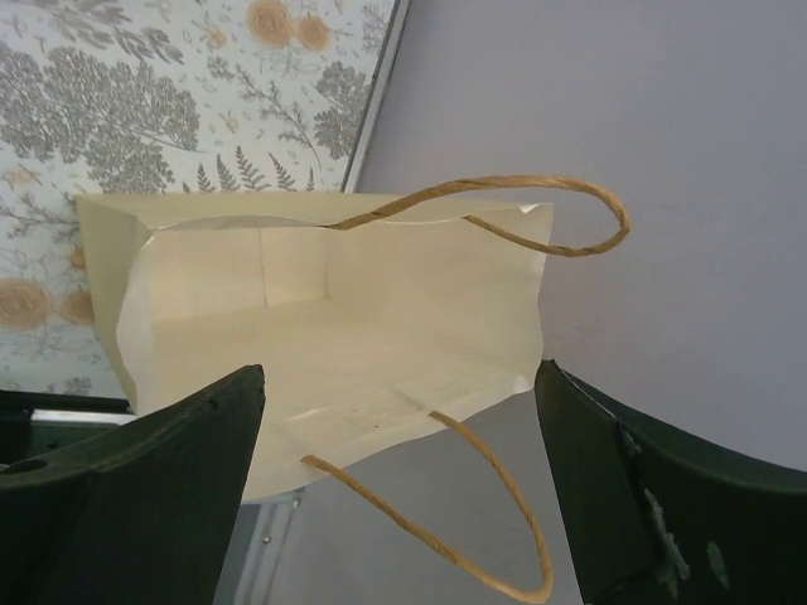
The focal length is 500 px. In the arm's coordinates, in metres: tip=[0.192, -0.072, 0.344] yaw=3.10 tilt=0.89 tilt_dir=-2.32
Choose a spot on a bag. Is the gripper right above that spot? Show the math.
Bag: at (211, 301)
Going straight down, the gripper lands at: (152, 256)
Error right in the image ≈ 0.044 m
Error up in the image ≈ -0.044 m
Image right, in the arm's axes = (cos(yaw), sin(yaw)) = (cos(3.10), sin(3.10)) = (-0.999, 0.042)
Image up, in the arm's axes = (-sin(yaw), cos(yaw)) = (-0.042, -0.999)
Move = error right × image right + error up × image up = 0.044 × (-0.999, 0.042) + (-0.044) × (-0.042, -0.999) = (-0.042, 0.046) m
New position = tip + move = (0.192, -0.072) + (-0.042, 0.046) = (0.150, -0.026) m
Length of the move = √((-0.042)² + 0.046²) = 0.062 m
Lined up (within 0.02 m)? 0.062 ≥ 0.02, so no
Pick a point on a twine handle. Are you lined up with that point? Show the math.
Twine handle: at (547, 574)
Going straight down, the gripper lands at: (152, 256)
Error right in the image ≈ 0.145 m
Error up in the image ≈ -0.181 m
Image right, in the arm's axes = (cos(yaw), sin(yaw)) = (cos(3.10), sin(3.10)) = (-0.999, 0.042)
Image up, in the arm's axes = (-sin(yaw), cos(yaw)) = (-0.042, -0.999)
Move = error right × image right + error up × image up = 0.145 × (-0.999, 0.042) + (-0.181) × (-0.042, -0.999) = (-0.137, 0.187) m
New position = tip + move = (0.192, -0.072) + (-0.137, 0.187) = (0.055, 0.115) m
Length of the move = √((-0.137)² + 0.187²) = 0.232 m
Lined up (within 0.02 m)? 0.232 ≥ 0.02, so no
